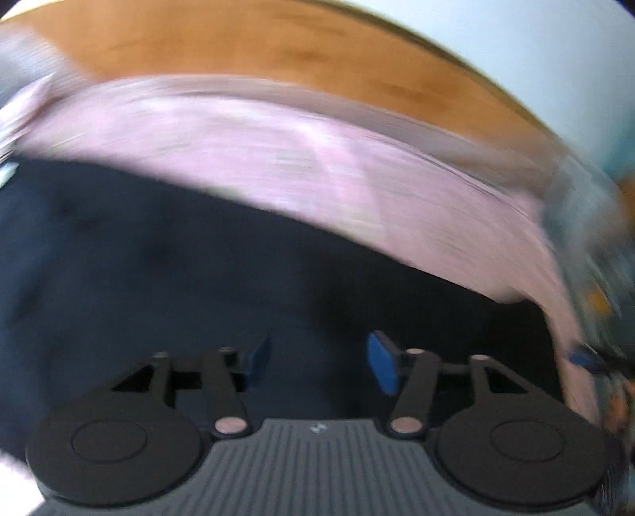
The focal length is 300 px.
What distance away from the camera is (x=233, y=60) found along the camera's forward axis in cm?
39.0

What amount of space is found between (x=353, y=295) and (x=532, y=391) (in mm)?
262

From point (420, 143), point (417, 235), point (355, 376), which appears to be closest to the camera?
point (355, 376)

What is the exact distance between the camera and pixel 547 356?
0.40 m

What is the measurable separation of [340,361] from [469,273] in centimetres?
28.1

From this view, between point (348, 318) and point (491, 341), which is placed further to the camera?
point (491, 341)

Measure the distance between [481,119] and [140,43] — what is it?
683mm

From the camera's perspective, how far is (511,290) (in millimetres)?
460

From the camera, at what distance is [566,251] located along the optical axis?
2.101ft

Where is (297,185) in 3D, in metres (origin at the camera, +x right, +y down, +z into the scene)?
(-0.038, -0.108, 0.398)

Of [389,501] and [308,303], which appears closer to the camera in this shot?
[389,501]

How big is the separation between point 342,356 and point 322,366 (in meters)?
0.02

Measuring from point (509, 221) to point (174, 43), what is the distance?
2.554 ft

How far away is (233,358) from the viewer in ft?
0.32

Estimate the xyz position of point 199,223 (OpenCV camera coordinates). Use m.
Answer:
(-0.136, -0.044, 0.297)

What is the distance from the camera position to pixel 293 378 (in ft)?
0.83

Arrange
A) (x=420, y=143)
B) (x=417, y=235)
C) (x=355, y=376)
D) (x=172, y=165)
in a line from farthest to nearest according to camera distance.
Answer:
(x=420, y=143) > (x=417, y=235) > (x=172, y=165) > (x=355, y=376)

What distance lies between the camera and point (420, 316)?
13.66 inches

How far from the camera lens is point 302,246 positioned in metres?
0.33

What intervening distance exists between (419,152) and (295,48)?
0.33 m

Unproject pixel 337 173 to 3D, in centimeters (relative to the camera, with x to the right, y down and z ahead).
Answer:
(1.9, -14.0, 44.2)

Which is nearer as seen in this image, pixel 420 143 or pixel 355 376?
pixel 355 376

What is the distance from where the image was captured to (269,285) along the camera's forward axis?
291 mm
